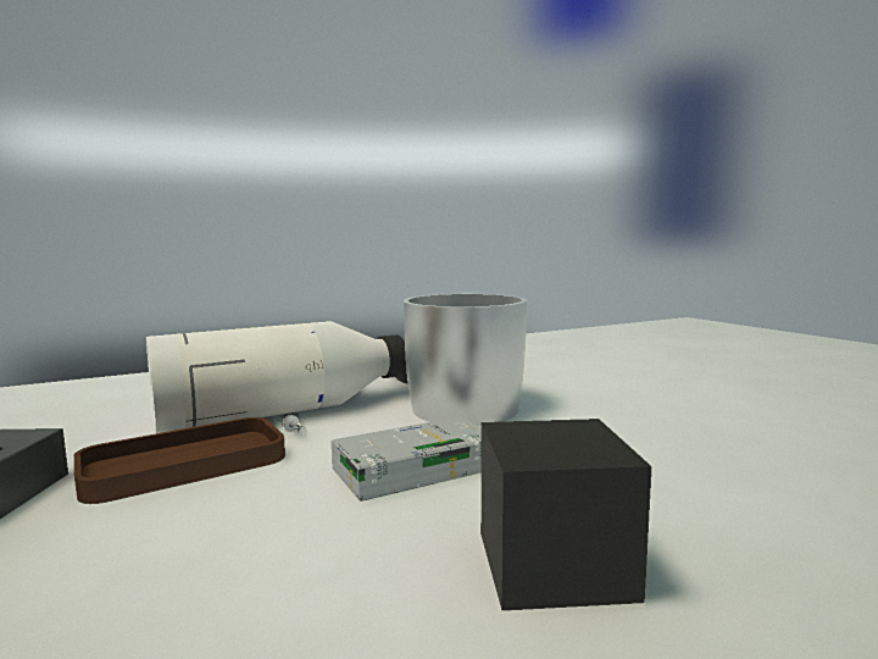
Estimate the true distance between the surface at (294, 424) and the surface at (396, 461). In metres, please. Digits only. 0.100
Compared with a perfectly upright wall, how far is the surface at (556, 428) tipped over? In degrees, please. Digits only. 90
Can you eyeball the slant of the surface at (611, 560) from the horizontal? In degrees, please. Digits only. 90
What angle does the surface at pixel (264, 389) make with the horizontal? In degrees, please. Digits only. 81
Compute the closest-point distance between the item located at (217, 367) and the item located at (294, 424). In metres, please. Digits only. 0.014
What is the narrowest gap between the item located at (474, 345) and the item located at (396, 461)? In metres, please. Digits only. 0.026
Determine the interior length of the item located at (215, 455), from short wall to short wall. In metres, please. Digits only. 0.087
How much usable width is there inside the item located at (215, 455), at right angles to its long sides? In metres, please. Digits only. 0.045
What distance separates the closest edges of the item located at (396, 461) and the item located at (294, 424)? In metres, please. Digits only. 0.050
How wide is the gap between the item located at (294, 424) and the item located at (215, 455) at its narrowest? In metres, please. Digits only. 0.010
